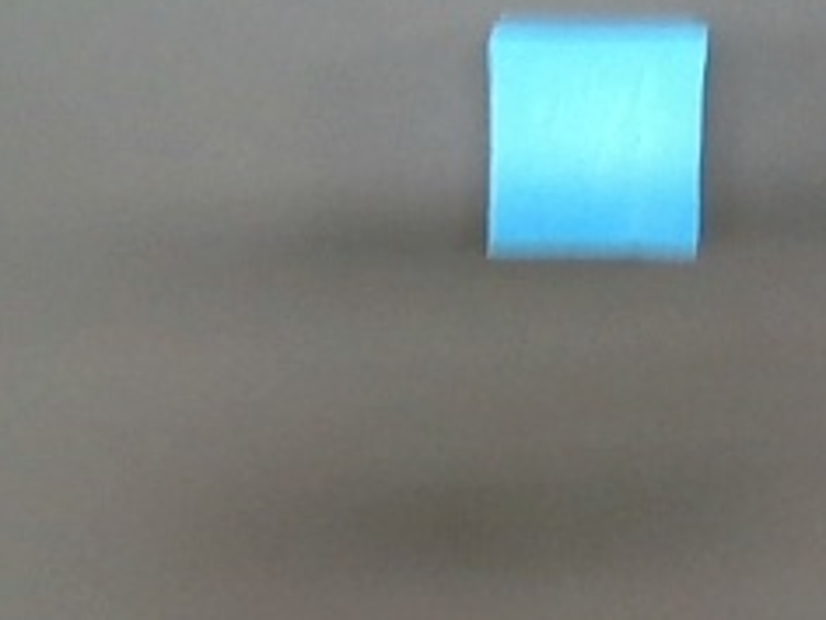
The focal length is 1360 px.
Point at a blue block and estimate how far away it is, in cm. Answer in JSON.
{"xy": [596, 99], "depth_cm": 39.8}
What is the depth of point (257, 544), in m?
0.487
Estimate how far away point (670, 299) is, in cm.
45.1
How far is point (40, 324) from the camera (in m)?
0.460
